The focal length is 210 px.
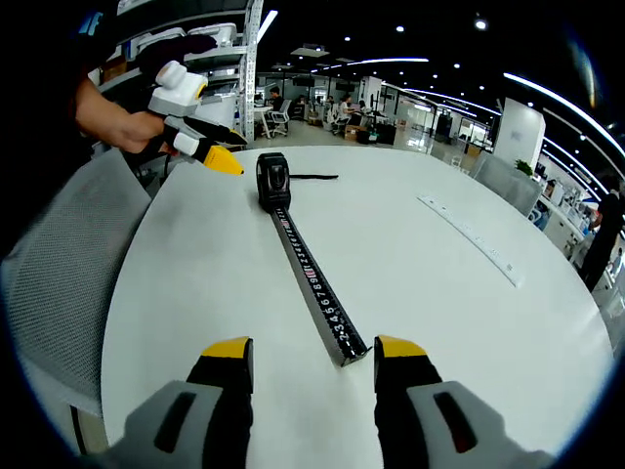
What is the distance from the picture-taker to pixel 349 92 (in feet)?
16.73

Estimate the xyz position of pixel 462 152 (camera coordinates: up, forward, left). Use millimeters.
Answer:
(2486, 4342, -4083)

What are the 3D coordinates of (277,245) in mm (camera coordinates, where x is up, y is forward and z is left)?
(-5, 263, 50)

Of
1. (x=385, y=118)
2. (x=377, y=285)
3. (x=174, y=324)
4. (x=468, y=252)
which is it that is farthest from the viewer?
(x=385, y=118)

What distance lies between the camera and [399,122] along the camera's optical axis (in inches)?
188.50

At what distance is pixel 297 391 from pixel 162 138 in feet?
1.10

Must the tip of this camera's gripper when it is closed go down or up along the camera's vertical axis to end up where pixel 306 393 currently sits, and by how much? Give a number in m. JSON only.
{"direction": "down", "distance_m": 0.057}

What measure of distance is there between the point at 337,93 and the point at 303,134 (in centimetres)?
227.1

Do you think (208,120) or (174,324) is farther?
(208,120)

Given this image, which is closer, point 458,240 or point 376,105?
point 458,240

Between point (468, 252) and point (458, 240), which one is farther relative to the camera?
point (458, 240)

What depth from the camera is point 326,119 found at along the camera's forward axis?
5027mm

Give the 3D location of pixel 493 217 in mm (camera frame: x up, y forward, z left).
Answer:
(69, 427, -506)

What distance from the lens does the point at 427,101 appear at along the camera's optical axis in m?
4.70

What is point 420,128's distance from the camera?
4.81 m

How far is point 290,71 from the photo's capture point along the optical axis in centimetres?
473.8

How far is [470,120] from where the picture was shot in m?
4.10

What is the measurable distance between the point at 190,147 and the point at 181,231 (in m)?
0.14

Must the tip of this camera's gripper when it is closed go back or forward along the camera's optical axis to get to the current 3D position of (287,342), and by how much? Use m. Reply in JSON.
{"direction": "forward", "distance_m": 0.040}

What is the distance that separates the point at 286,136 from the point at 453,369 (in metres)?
4.92

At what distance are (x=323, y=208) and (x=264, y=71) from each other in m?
6.74

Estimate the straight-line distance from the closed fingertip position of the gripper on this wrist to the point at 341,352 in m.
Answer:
0.04

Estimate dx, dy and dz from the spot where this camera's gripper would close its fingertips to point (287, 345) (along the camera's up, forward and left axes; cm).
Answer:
(-2.8, 3.7, 2.9)

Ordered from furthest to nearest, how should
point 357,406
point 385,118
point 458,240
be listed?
point 385,118
point 458,240
point 357,406

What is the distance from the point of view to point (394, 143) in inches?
186.10

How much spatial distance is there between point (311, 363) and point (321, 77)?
702.8 cm

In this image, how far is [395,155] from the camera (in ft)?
2.40
